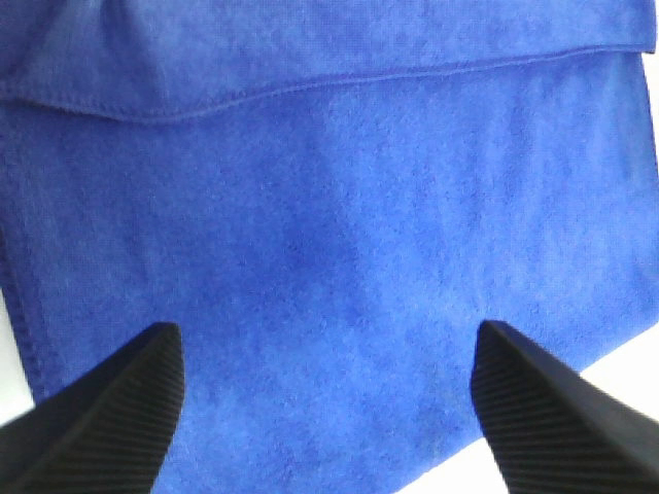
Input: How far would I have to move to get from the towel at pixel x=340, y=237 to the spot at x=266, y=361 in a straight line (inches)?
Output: 2 inches
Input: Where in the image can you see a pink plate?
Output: not found
